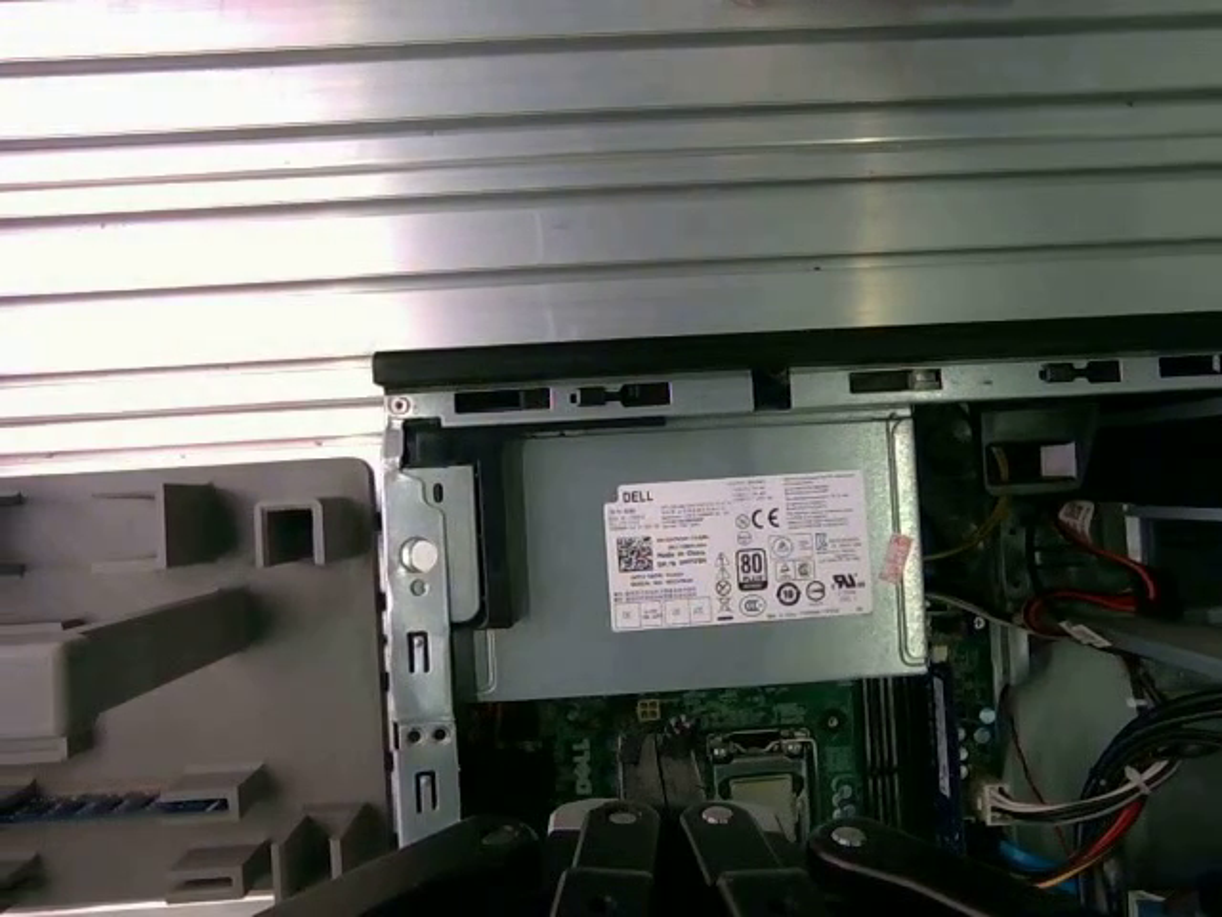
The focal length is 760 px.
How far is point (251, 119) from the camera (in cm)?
38.1
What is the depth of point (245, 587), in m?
0.369
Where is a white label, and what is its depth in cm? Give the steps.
Pixel: (732, 549)
Edge pixels: (608, 559), (868, 542)
Apparent size = sqrt((868 - 608)^2 + (559 - 542)^2) = 261 px
Physical size ≈ 7.6 cm
Depth = focal length * physical size / apparent size = 760 * 7.6 / 261 = 22.1 cm
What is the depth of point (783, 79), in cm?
38.6
